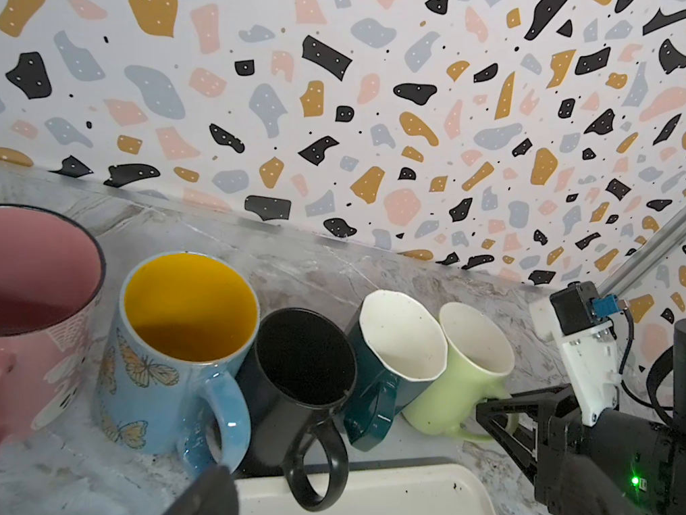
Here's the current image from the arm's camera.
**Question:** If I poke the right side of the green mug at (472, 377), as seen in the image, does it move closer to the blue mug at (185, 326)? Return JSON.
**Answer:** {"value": "yes"}

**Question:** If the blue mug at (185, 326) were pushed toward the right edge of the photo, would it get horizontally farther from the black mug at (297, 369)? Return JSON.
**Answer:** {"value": "no"}

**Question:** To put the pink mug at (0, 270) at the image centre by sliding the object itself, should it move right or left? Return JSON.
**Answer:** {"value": "right"}

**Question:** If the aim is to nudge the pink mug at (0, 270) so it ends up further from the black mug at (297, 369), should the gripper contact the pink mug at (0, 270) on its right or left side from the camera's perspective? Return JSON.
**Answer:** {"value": "right"}

